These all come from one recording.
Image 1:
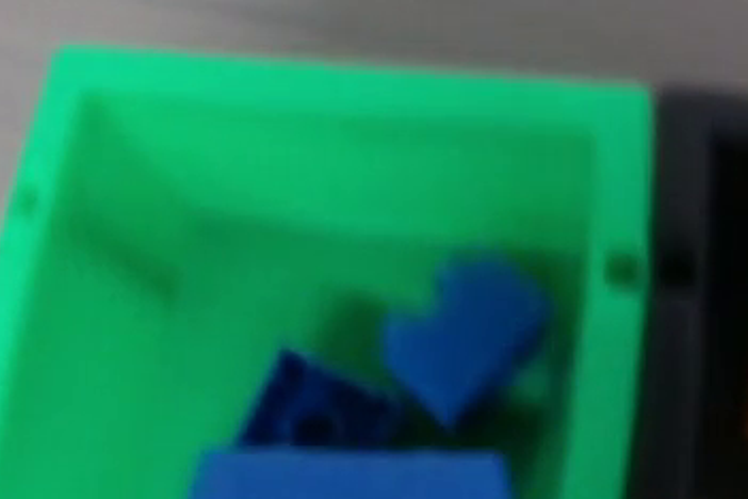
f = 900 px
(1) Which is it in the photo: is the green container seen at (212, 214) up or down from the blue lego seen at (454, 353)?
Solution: up
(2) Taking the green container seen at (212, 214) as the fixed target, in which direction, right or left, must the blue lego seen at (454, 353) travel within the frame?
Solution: left
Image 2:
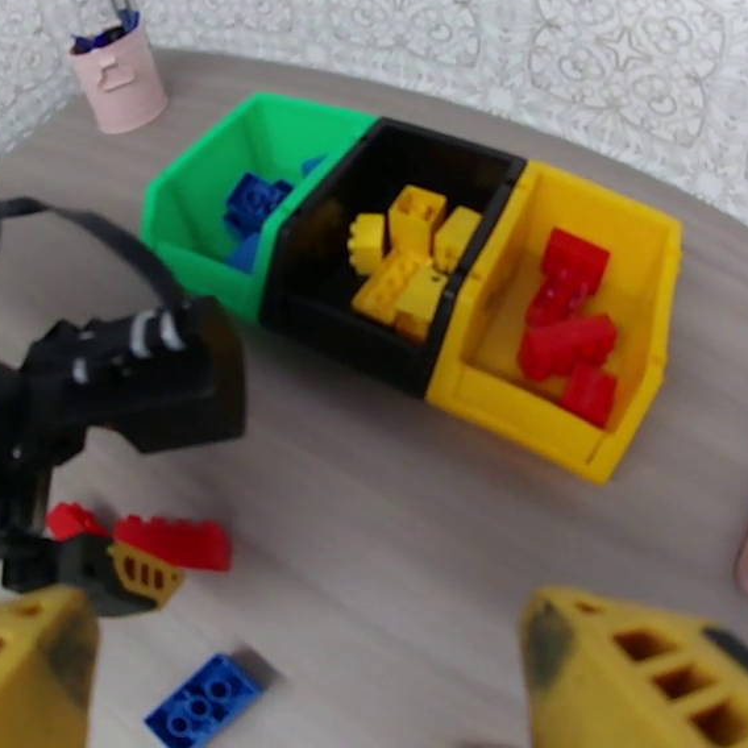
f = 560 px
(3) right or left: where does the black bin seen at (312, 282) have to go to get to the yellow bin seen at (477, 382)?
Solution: right
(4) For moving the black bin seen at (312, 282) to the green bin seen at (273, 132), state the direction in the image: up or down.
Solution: up
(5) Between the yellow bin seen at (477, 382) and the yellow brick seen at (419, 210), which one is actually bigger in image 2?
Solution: yellow bin
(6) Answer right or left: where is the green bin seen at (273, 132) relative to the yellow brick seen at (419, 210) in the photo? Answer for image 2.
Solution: left
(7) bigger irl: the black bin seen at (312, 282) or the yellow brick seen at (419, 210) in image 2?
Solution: black bin
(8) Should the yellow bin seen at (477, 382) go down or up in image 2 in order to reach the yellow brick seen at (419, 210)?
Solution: up
